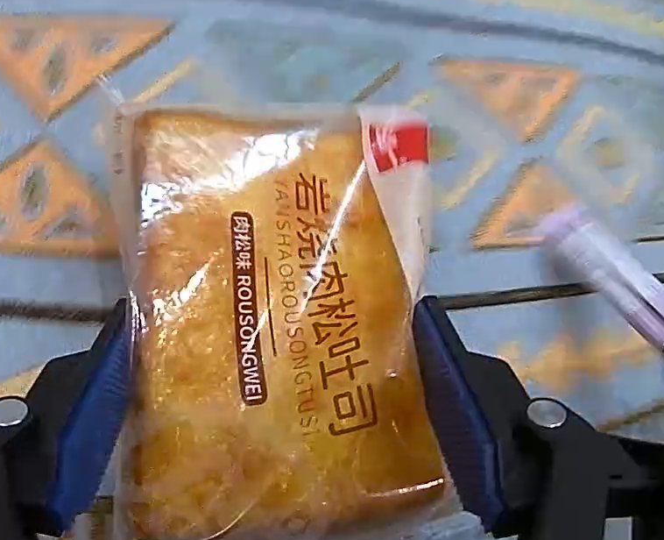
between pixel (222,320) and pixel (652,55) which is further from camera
pixel (652,55)
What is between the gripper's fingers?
A clear-wrapped piece of bread is between the gripper's two fingers.
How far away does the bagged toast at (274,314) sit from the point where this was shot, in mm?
120 mm
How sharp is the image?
Somewhat soft, with a blurry background.
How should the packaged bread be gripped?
Hold it gently by its sides so the soft bread isn't crushed.
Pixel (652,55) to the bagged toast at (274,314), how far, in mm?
293 mm
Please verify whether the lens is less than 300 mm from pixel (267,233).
yes
